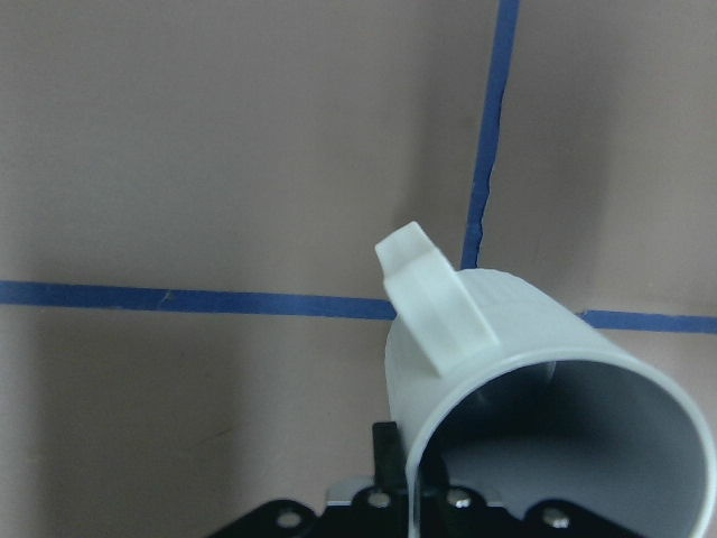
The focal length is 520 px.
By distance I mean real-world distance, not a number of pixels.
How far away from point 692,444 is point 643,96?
178 millimetres

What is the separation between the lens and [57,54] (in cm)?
20.1

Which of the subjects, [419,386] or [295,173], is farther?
[295,173]

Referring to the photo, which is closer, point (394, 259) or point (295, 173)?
point (394, 259)

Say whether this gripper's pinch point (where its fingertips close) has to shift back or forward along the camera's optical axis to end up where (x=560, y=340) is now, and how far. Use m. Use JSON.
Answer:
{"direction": "back", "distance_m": 0.018}

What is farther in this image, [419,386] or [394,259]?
[394,259]

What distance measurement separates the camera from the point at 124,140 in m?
0.21

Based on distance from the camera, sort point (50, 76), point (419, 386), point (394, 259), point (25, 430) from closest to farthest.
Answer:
point (419, 386), point (394, 259), point (50, 76), point (25, 430)

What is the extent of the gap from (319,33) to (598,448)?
0.20m

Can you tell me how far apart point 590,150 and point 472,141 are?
0.06m

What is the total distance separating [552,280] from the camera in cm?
26.4

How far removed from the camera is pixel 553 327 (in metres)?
0.15

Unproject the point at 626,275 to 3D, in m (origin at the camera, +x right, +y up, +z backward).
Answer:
(0.140, -0.002, -0.273)

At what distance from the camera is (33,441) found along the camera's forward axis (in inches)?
8.81

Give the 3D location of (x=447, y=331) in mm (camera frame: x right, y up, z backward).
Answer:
(23, -16, -141)

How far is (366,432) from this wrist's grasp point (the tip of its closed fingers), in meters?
0.10

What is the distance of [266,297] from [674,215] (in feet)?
0.71

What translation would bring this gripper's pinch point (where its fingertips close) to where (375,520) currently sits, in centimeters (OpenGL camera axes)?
(-0.9, 0.6, 5.4)

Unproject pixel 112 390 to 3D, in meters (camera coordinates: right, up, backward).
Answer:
(-0.109, -0.052, -0.227)

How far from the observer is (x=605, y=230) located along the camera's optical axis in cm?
26.6

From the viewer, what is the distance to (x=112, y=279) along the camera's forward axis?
219mm

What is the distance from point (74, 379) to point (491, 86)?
0.742ft

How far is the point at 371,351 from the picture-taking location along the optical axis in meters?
0.25

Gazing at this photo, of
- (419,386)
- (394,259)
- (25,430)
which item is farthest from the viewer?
(25,430)

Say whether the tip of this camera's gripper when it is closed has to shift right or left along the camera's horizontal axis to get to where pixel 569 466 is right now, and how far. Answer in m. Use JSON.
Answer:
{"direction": "right", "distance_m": 0.063}

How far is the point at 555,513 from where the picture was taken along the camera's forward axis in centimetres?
10.5
